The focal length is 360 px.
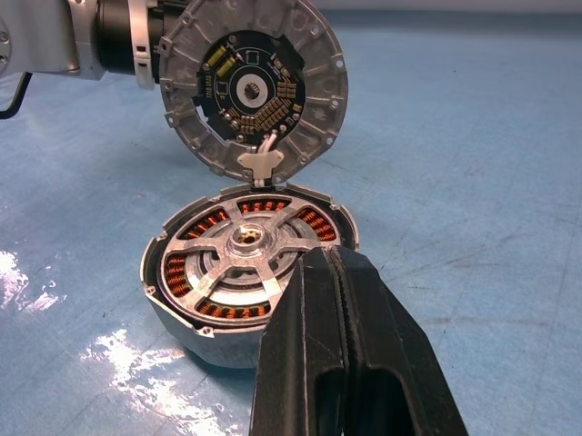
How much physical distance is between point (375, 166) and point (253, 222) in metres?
0.13

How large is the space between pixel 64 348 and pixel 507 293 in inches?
8.62

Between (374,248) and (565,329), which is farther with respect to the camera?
(374,248)

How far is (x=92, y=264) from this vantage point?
21.7 centimetres

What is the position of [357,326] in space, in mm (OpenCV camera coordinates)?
(13, 20, 67)

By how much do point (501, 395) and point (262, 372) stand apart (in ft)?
0.40

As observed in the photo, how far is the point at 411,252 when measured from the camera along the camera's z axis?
0.20 metres

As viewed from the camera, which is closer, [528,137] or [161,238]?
[161,238]

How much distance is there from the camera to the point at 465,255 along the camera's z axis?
193 mm

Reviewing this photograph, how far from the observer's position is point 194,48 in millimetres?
171

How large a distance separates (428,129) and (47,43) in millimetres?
271

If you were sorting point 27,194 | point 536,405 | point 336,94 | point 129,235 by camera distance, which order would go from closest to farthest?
point 536,405 → point 336,94 → point 129,235 → point 27,194

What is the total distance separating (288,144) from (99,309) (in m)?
0.13

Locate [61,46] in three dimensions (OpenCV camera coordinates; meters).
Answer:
(-0.134, -0.102, 0.211)

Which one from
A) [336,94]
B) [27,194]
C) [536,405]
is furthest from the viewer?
[27,194]

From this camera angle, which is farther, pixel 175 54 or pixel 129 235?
pixel 129 235

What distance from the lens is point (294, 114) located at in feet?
0.59

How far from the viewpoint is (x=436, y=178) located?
0.802 ft

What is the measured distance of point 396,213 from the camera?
0.22 meters

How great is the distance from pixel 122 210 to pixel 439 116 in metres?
0.27

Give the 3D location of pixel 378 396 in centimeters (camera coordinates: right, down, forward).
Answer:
(1.6, 3.0, 6.1)

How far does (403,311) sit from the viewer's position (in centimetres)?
7.3

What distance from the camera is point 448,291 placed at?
6.99 inches
